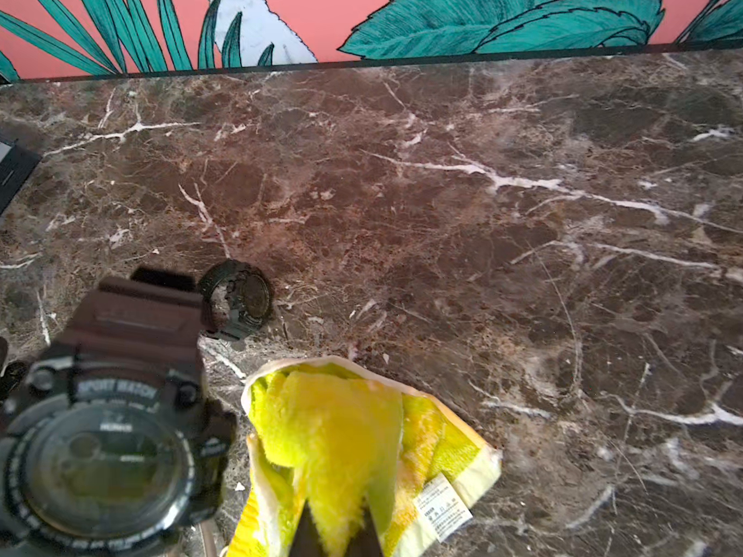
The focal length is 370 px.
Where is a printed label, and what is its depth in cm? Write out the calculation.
Pixel: (439, 503)
Opposite edges: (425, 519), (458, 495)
Apparent size = sqrt((458 - 425)**2 + (519 - 495)**2) = 41 px
Real size ~ 2.9 cm
Depth = focal length * real size / apparent size = 370 * 2.9 / 41 = 26.2 cm
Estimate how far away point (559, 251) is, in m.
0.319
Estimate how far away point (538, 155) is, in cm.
35.5
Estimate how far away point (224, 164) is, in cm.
44.6
